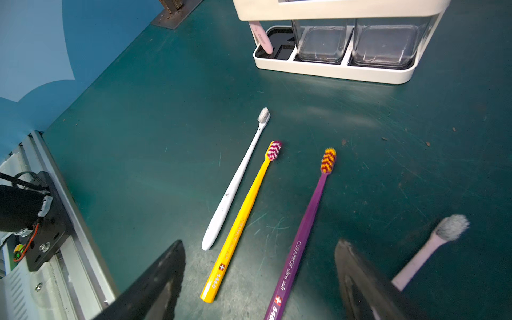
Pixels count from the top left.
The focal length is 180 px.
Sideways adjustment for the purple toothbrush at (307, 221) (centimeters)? Estimate: 5.2 centimetres right.
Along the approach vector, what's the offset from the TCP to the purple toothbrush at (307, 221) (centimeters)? Around 7.4 centimetres forward.
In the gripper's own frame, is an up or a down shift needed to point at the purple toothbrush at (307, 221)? Shift down.
